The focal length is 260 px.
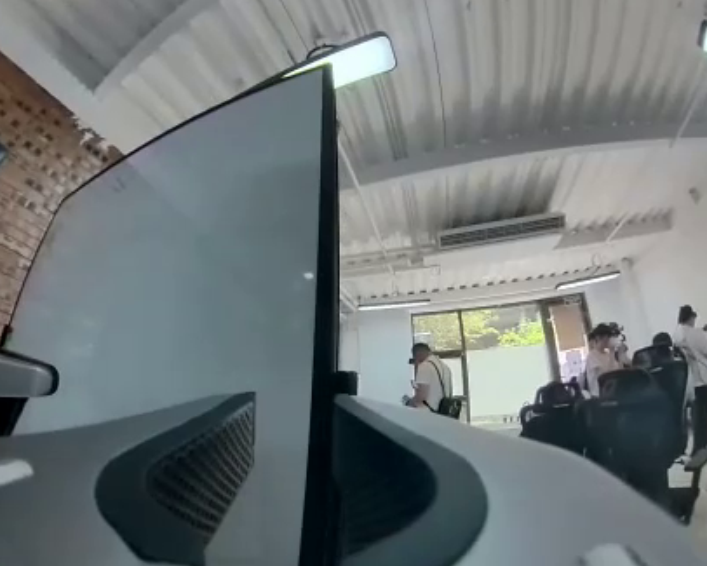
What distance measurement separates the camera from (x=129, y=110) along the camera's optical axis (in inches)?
46.42

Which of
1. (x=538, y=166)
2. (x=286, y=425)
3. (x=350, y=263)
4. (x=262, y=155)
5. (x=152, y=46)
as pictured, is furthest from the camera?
(x=350, y=263)

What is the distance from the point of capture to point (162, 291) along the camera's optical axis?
31.4 centimetres

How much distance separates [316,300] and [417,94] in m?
1.745

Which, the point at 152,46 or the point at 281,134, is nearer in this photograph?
the point at 281,134

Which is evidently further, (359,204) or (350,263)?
(350,263)

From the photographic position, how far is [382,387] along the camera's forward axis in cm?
430.9

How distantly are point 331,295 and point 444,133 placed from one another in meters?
1.943

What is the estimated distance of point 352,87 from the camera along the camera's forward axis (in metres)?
1.393

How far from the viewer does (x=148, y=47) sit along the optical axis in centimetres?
81.1

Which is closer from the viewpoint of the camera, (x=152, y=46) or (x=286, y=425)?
(x=286, y=425)

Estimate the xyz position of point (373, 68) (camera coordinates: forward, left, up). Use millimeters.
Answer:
(975, -125, 938)

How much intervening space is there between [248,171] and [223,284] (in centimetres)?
17.9

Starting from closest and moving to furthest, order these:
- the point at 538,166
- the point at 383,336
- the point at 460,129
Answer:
the point at 460,129
the point at 538,166
the point at 383,336

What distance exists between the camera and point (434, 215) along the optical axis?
261.9 centimetres

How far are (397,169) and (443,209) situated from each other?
2.683 ft

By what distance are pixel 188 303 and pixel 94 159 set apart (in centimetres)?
163.3

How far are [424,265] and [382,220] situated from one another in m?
0.744

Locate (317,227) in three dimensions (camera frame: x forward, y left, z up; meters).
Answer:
(0.288, 0.039, 0.062)

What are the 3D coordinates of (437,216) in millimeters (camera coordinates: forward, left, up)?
(2654, -873, 664)

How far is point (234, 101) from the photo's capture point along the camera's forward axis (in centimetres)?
44.3

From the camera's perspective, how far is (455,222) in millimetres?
2731

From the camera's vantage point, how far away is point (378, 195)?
92.16 inches
